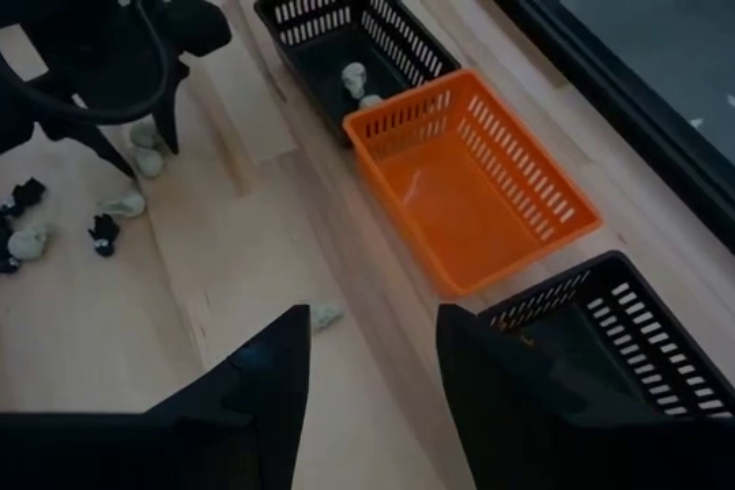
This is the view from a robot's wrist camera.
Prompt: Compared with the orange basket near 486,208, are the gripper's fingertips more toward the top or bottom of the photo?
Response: bottom

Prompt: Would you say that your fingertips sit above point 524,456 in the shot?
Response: yes

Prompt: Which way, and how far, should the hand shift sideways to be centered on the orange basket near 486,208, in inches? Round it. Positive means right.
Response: +4

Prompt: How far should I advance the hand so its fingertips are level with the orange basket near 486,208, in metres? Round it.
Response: 0.24

